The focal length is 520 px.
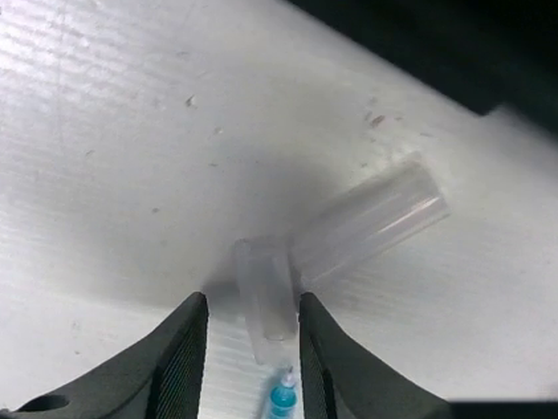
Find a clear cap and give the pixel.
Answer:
(365, 224)

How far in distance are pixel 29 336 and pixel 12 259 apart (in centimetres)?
2.9

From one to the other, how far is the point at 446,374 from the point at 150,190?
0.108m

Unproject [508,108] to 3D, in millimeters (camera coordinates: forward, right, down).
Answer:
(121, 53, -23)

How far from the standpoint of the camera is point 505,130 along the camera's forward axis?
12.4 centimetres

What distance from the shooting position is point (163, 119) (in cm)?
12.4

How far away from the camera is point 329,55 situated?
117 millimetres

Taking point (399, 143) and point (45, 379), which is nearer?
point (399, 143)

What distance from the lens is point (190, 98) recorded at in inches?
4.81

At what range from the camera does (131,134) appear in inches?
4.98

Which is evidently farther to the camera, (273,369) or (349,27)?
(273,369)

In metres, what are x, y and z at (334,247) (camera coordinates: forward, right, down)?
(0.140, 0.015, 0.010)

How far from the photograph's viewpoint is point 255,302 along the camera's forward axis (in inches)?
5.80

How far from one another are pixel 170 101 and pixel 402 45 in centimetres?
5.4

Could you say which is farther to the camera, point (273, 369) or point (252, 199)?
point (273, 369)

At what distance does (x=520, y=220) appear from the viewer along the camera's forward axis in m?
0.135

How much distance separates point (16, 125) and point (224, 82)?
0.052 metres

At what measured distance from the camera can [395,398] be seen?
0.078 metres
